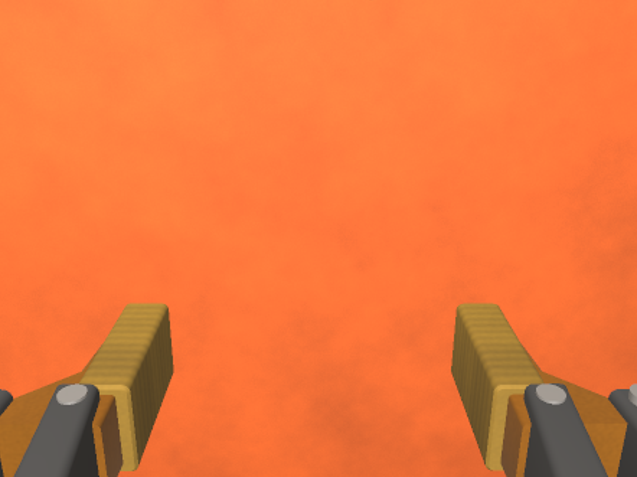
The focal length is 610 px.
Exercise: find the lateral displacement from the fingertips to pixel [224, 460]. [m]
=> 0.063 meters to the left
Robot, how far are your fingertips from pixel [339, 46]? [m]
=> 0.229 meters
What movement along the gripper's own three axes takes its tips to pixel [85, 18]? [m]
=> 0.117 meters to the left / 0.059 meters up / 0.215 meters forward
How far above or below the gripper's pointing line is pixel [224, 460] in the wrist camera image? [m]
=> 0.235 meters down
